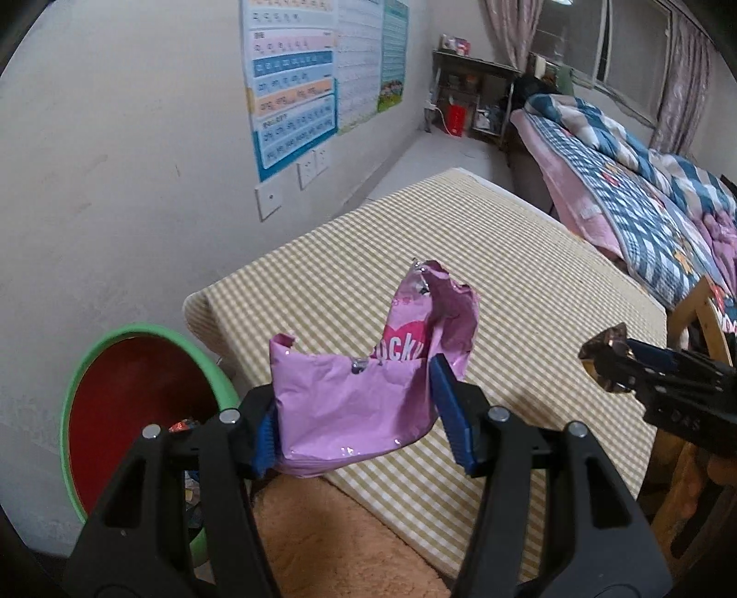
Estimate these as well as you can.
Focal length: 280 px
What's the camera depth reading for the green bin @ x=152, y=332? Measure in inches. A rough figure will do. Format: JSON
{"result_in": 9}

Using depth, how far is the green bin @ x=152, y=332 from the pink wrapper @ x=364, y=395? Measure in inches. A rough figure will do. Format: JSON
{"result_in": 10}

is the camera less than 2 inches away from the pink wrapper @ x=364, y=395
Format: JSON
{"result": false}

quick check: the spot at pixel x=146, y=259 or the spot at pixel x=505, y=146 closer to cam? Format: JSON
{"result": "spot at pixel x=146, y=259"}

